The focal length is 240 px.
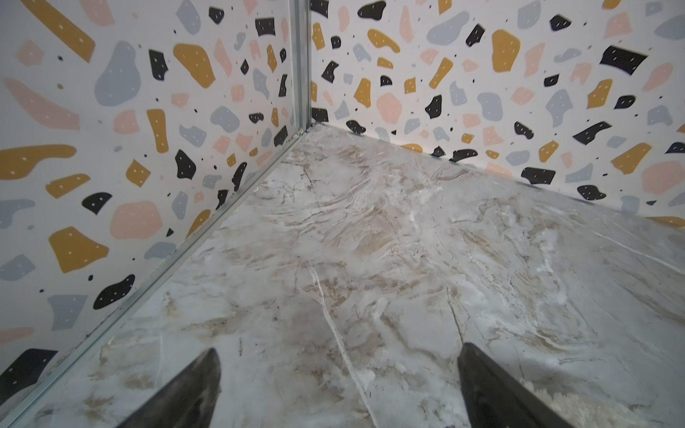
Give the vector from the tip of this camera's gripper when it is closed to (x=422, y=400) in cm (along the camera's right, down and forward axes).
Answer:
(8.2, 10.8, 14.0)

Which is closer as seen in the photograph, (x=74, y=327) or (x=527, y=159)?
(x=74, y=327)

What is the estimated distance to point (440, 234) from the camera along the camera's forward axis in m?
0.373

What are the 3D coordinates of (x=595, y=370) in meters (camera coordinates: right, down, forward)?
(0.283, 0.148, 0.264)

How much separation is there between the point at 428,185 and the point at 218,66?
0.386 meters

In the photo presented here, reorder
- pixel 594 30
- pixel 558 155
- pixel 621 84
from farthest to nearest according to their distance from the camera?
pixel 558 155 → pixel 621 84 → pixel 594 30

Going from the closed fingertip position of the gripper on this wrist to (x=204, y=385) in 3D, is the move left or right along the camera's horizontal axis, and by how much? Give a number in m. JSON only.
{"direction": "left", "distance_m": 0.045}

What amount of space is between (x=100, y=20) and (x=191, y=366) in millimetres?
315

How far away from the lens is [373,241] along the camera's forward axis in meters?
0.354

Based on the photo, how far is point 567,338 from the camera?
285 millimetres

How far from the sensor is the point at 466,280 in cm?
32.4

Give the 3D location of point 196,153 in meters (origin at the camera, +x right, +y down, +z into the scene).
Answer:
(-0.212, -0.100, 0.358)

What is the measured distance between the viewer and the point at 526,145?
0.472 meters

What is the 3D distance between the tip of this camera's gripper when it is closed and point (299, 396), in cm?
17.2

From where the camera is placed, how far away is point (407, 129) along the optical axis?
535mm

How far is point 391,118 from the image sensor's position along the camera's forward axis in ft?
1.747

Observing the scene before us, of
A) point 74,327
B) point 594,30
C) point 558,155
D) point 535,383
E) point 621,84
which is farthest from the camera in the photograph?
point 558,155

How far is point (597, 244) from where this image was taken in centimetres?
38.8

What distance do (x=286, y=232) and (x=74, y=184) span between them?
8.78 inches

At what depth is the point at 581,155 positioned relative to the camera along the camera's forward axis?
451 mm

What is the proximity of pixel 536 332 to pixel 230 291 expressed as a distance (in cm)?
36.7

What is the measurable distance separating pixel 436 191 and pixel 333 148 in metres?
0.222

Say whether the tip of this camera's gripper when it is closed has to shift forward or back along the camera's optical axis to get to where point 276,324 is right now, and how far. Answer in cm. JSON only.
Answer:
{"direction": "forward", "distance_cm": 17.5}

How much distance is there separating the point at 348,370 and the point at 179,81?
379 mm

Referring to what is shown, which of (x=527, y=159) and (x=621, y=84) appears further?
(x=527, y=159)

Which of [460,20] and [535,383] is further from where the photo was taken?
[460,20]

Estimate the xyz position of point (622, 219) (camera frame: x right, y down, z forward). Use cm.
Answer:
(50.9, -1.0, 43.2)
